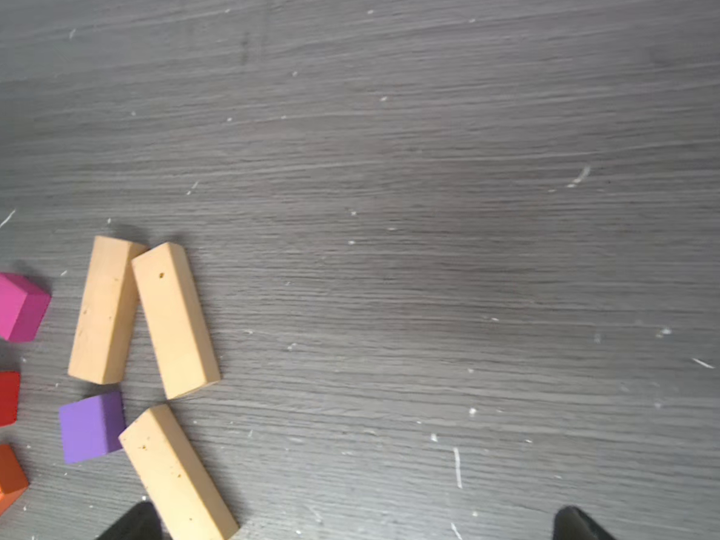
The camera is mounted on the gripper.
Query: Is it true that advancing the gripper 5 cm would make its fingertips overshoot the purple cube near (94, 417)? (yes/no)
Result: No.
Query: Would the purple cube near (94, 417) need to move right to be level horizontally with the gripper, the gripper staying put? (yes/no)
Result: Yes.
